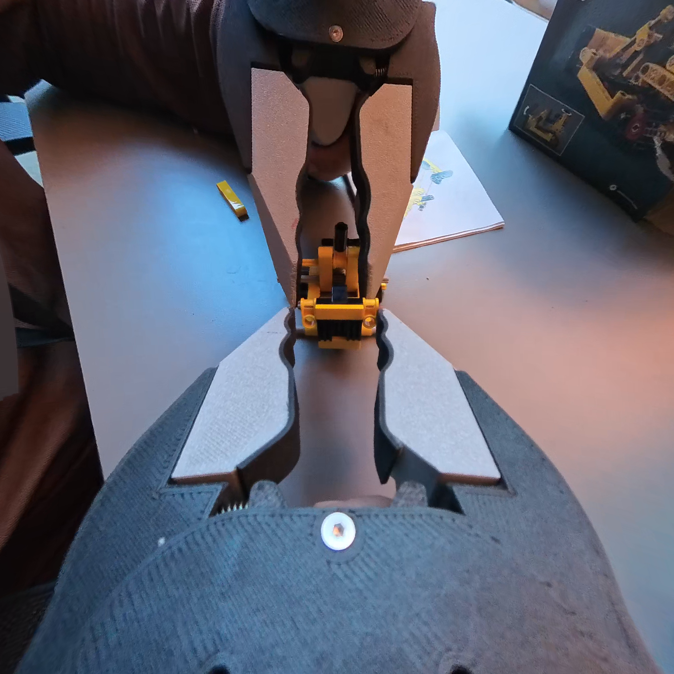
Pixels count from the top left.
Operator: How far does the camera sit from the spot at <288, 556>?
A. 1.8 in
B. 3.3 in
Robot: A.
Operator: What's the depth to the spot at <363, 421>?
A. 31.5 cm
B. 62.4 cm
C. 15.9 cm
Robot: C.
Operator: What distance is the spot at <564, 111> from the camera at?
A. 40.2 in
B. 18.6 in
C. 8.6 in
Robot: C.
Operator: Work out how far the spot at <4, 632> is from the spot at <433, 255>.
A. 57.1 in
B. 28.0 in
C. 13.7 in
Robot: C.
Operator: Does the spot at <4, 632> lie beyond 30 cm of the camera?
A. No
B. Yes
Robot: A.
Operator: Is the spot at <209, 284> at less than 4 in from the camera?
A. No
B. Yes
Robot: A.
